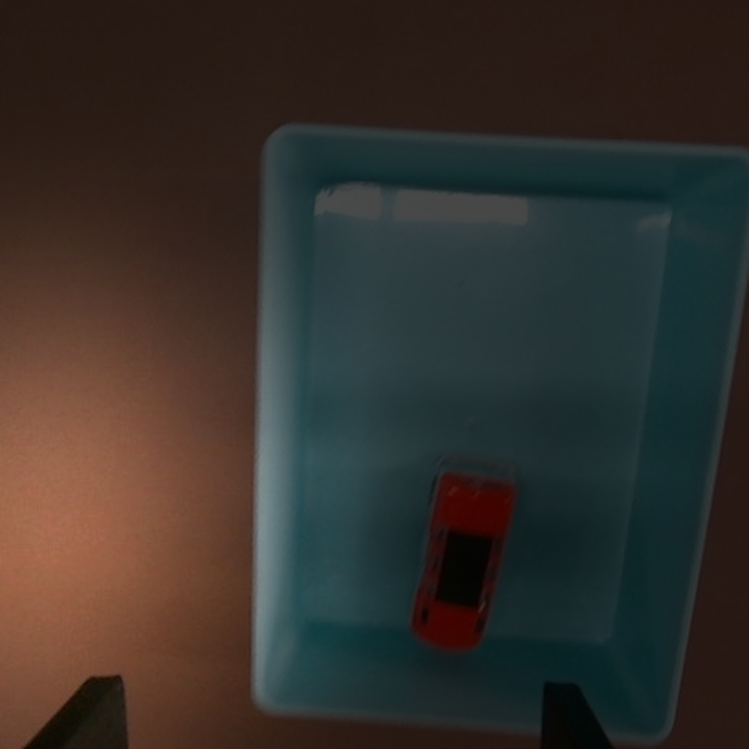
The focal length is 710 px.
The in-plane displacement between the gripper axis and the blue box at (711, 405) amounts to 18.3 centimetres right and 5.5 centimetres up.
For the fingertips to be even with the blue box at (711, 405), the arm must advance 21.2 centimetres.
